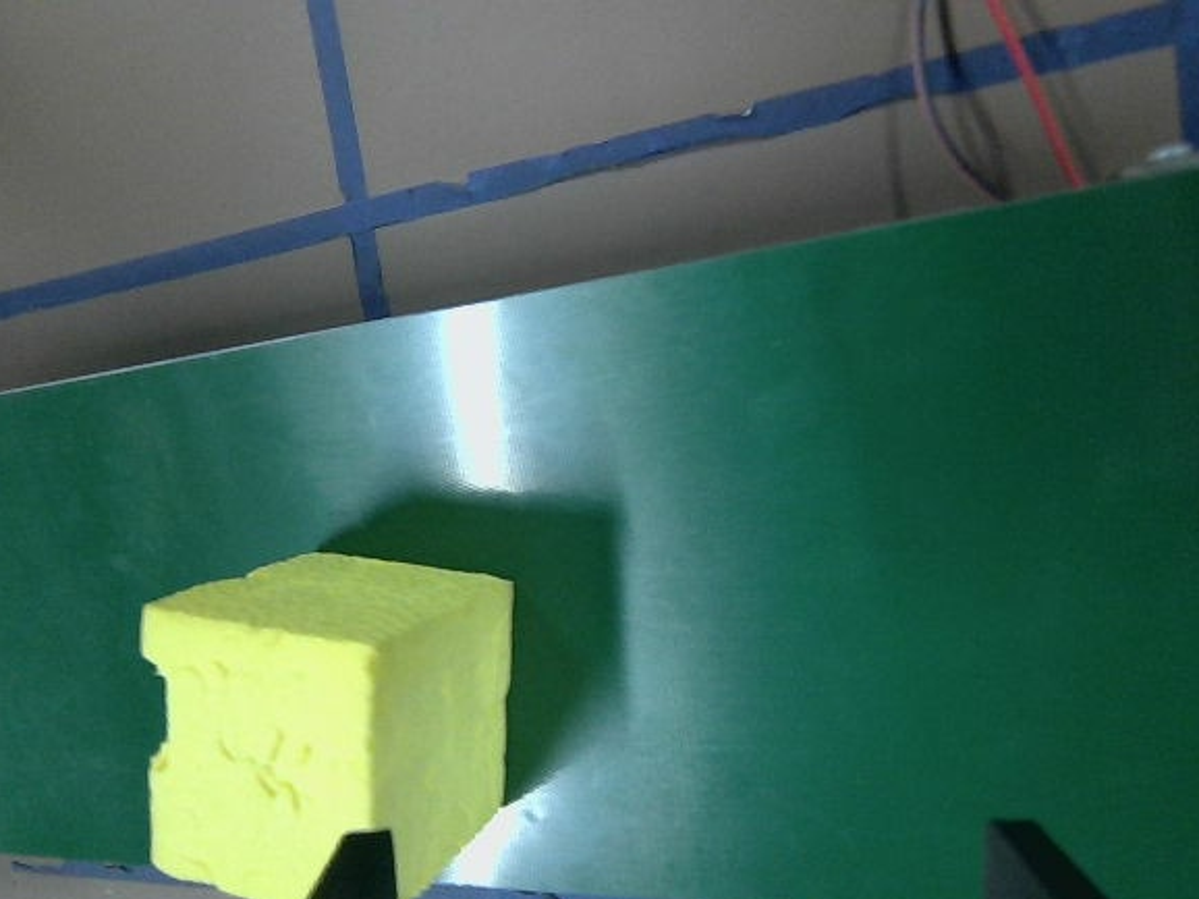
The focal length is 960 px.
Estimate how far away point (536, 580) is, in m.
0.23
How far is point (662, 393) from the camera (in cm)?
21.4
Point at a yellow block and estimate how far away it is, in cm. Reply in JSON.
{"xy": [328, 736], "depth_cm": 19.1}
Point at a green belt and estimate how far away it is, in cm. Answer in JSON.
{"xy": [814, 559], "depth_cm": 20.9}
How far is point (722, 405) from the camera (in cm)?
21.0
